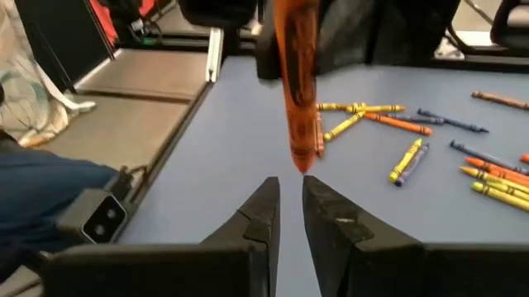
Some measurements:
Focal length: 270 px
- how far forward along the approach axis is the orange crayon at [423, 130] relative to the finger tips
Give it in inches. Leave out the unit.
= 10.2
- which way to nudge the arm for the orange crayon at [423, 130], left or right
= right
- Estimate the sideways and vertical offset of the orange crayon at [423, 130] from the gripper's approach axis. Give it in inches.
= right: 8.4 and down: 2.1
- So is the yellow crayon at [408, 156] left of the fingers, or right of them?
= right
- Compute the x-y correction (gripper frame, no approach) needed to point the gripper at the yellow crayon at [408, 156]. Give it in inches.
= right: 6.8 and down: 2.9
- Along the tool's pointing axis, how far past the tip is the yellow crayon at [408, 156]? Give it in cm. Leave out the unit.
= 21.5
